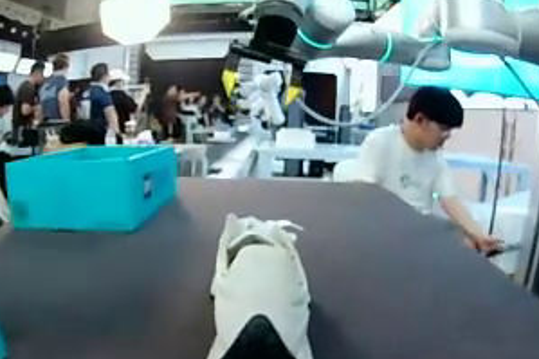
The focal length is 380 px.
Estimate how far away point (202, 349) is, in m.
0.349
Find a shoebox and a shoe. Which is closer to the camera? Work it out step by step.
Shoebox: pixel (101, 188), depth ≈ 65.5 cm
Shoe: pixel (262, 354), depth ≈ 26.6 cm
Depths: 26.6 < 65.5
Closer to the camera: shoe
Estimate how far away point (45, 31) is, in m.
5.326
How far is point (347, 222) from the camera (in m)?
0.810
